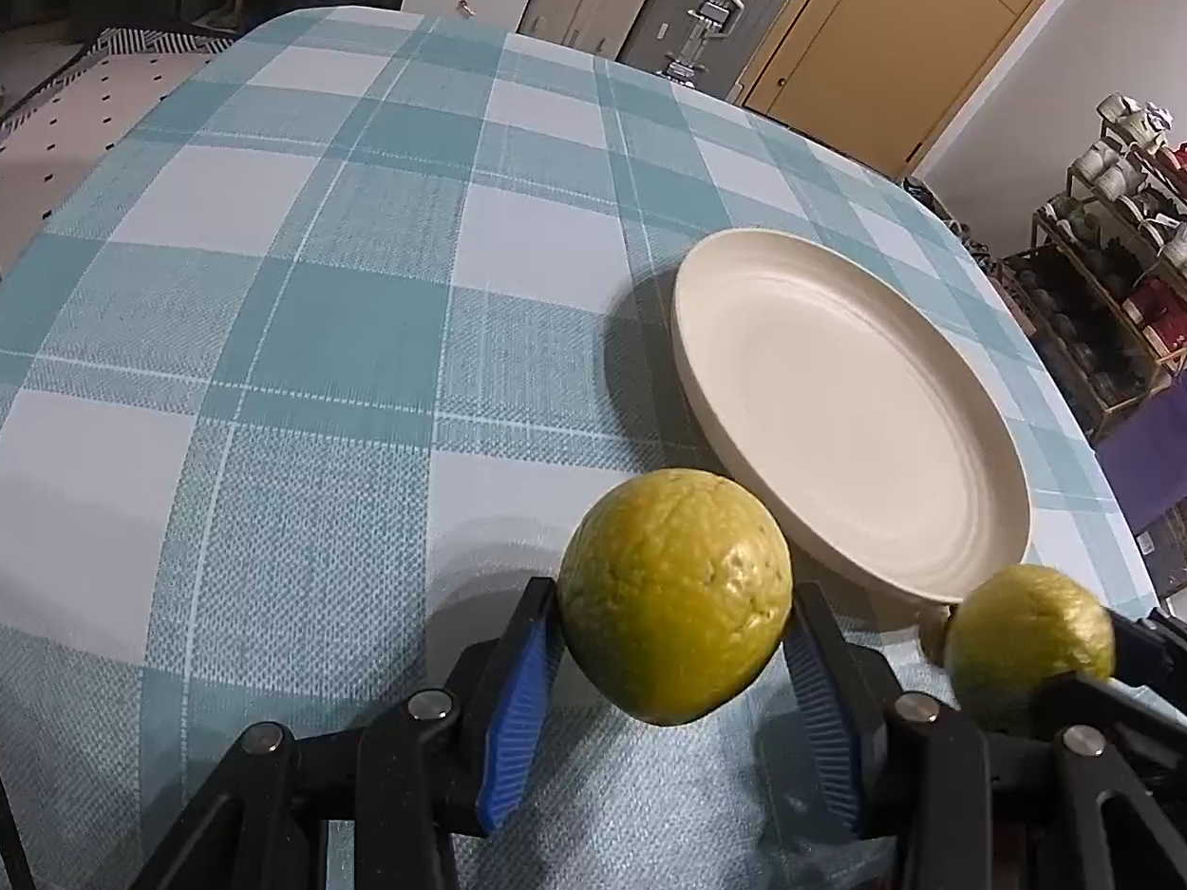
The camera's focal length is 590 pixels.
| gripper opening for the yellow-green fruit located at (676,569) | 2 inches. |
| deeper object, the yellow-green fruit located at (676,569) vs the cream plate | The cream plate. |
